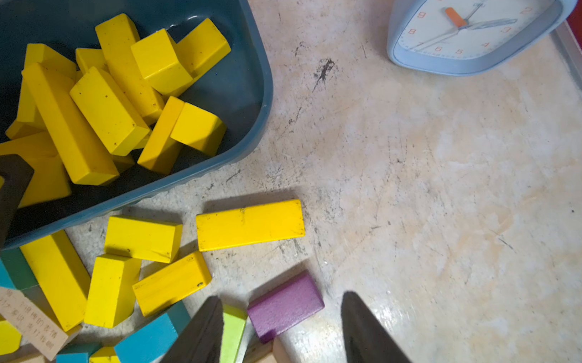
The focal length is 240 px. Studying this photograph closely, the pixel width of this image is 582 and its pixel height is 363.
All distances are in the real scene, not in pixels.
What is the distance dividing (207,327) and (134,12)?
247 millimetres

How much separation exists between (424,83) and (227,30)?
0.19 metres

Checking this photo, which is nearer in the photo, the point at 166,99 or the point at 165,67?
the point at 165,67

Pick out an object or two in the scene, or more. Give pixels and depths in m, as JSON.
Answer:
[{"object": "tan block", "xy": [29, 324], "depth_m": 0.194}, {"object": "purple block", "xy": [286, 312], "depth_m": 0.196}, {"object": "pale blue clock", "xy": [475, 24], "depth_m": 0.175}]

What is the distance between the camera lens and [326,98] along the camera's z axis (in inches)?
8.83

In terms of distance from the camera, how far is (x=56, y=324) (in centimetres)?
19.6

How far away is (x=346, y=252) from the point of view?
21.4cm

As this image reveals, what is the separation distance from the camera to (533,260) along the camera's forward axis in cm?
21.5

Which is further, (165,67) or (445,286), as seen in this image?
(445,286)

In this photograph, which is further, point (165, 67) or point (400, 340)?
point (400, 340)

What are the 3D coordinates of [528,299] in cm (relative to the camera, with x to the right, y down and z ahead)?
(19.8, 9.3, 21.2)

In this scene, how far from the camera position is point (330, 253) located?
0.701 feet

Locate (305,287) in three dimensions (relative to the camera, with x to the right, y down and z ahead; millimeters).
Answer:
(11, 81, 198)

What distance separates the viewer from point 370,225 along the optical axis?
21.6cm

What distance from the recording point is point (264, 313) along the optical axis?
0.20 m

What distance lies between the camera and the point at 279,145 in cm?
22.1

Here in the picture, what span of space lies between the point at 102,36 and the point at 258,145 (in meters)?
0.16

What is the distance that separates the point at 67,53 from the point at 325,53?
0.783 ft
